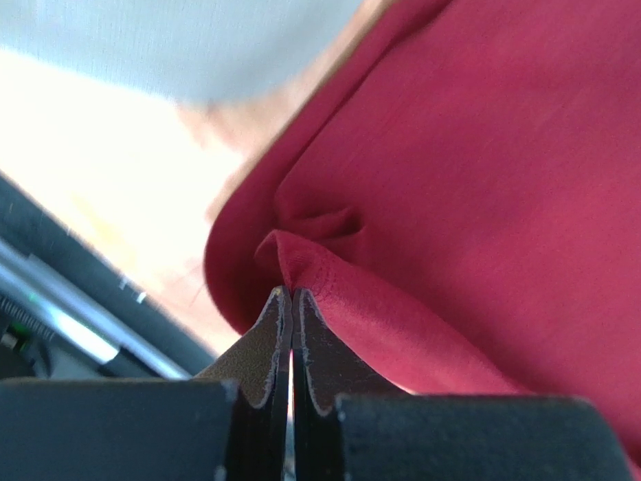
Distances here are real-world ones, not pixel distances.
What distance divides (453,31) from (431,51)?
0.035 feet

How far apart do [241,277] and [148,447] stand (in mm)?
193

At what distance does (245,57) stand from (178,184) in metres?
0.067

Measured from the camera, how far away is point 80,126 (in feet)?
0.568

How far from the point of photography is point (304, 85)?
182 millimetres

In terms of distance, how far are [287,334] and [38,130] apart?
0.462 ft

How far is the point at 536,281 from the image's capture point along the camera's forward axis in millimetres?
263

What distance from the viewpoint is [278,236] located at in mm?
203

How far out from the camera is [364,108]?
19.3cm

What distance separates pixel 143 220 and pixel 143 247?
1.5cm

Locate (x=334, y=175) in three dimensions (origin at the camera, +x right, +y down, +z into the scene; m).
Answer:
(0.006, -0.030, 0.208)

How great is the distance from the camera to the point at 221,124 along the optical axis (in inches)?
7.23

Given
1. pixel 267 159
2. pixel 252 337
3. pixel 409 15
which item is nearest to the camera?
pixel 252 337

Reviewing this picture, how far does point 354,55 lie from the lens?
0.586 ft

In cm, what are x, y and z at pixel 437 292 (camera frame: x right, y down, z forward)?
(6.6, 2.9, 25.6)

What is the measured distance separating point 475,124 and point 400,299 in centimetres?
9.4

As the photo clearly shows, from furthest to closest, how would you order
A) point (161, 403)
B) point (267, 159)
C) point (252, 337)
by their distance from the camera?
1. point (267, 159)
2. point (252, 337)
3. point (161, 403)

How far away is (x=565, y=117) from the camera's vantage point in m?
0.210

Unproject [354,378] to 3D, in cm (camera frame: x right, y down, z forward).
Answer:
(0.6, 2.5, 7.9)

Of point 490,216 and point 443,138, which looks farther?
point 490,216

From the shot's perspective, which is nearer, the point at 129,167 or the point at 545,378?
the point at 129,167

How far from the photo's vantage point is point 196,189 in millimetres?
197

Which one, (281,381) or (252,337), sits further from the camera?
(252,337)
